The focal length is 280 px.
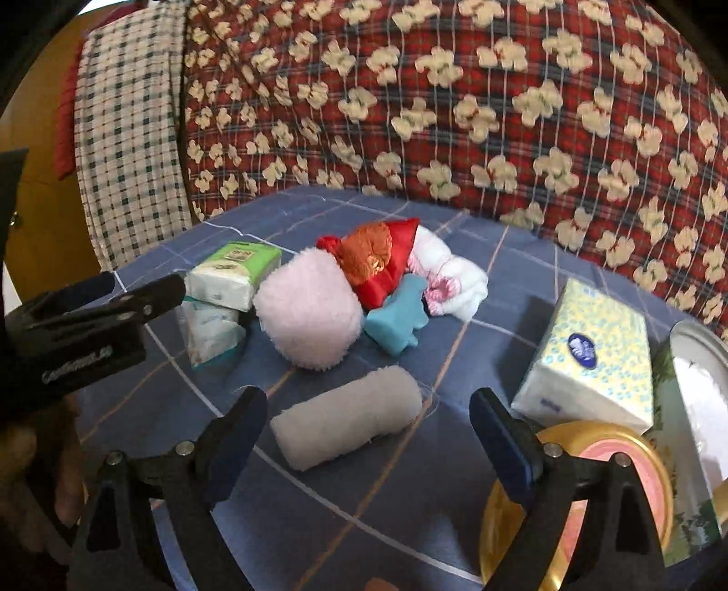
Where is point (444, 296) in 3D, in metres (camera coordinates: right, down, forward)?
(0.060, -0.013, 0.211)

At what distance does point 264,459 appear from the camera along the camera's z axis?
134mm

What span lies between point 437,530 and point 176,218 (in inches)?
40.27

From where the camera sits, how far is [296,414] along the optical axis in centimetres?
12.9

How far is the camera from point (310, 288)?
172 mm

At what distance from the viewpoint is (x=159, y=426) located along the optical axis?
0.14m

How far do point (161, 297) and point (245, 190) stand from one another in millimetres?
703

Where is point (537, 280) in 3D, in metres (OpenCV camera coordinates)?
(0.207, -0.040, 0.294)

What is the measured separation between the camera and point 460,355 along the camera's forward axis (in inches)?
7.90

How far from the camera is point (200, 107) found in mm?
560

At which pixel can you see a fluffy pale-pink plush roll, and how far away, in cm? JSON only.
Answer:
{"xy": [310, 314], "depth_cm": 17.0}

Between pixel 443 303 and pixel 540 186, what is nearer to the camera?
pixel 443 303

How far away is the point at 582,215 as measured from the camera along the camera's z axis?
330mm

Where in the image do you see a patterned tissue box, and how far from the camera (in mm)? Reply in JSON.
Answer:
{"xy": [592, 359], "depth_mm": 125}

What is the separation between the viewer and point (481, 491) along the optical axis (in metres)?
0.12

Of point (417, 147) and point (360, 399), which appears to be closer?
point (360, 399)

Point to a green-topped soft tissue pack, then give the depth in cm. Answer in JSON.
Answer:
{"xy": [232, 275], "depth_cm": 16.6}

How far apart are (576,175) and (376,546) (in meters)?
0.49

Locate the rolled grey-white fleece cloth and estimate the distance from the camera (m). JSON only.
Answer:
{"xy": [348, 416], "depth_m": 0.133}

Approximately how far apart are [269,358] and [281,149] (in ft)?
1.93

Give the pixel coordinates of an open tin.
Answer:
(696, 387)

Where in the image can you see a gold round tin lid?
(605, 455)

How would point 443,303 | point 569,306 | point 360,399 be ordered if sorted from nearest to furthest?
point 360,399 → point 569,306 → point 443,303
